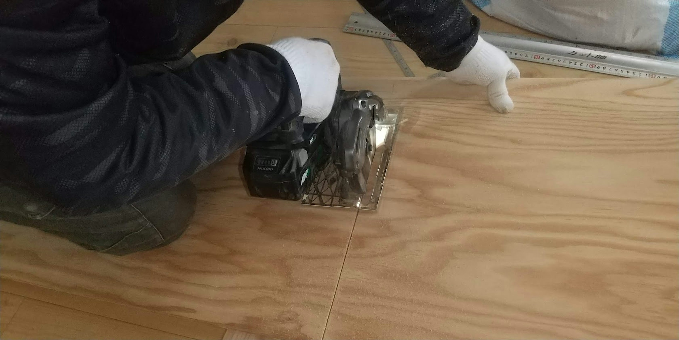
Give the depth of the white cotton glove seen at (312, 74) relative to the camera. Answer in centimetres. 75.0
